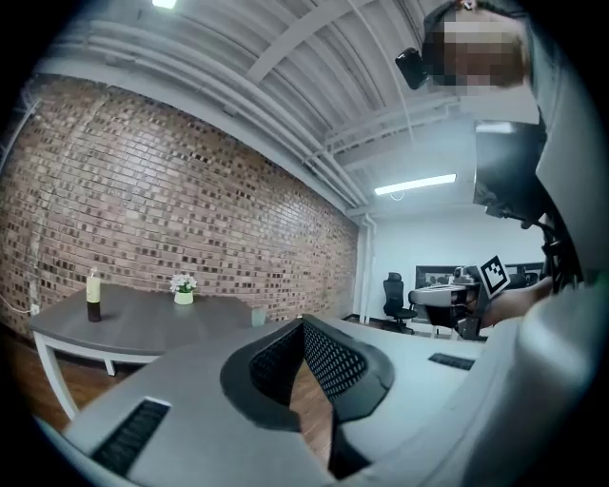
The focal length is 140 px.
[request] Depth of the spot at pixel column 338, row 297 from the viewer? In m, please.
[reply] Close to 2.70 metres.
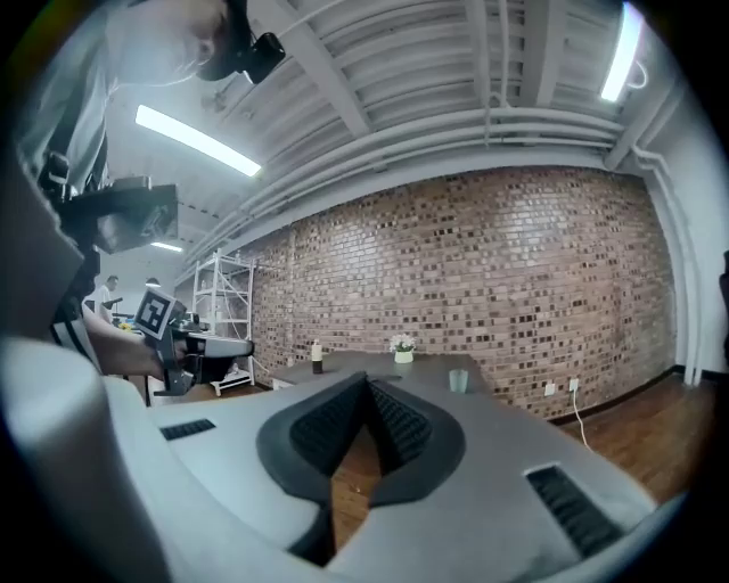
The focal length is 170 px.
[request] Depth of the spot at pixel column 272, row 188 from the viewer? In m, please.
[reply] Close to 1.64 metres.
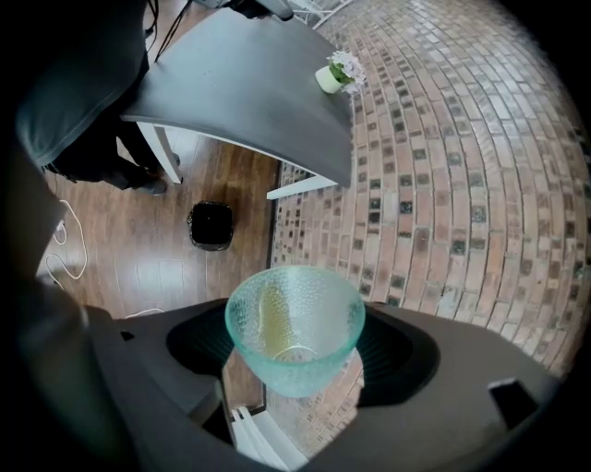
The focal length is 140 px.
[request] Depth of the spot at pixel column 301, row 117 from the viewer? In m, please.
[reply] Close to 0.39 metres.
